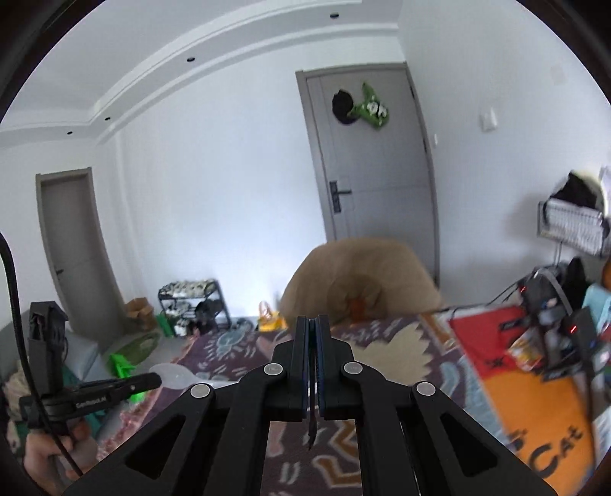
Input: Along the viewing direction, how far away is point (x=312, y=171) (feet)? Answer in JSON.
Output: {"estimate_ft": 5.3}
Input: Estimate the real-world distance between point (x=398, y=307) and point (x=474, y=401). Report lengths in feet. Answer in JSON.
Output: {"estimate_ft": 1.3}
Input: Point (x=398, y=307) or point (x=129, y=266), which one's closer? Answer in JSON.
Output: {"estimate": "point (x=398, y=307)"}
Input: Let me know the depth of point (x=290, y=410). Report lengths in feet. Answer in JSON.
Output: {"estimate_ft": 0.2}
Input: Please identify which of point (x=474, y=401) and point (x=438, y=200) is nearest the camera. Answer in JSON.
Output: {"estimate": "point (x=474, y=401)"}
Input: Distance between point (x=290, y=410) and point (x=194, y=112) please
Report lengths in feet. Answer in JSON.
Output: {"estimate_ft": 7.2}
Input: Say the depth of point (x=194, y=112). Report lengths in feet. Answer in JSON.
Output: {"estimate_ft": 5.0}
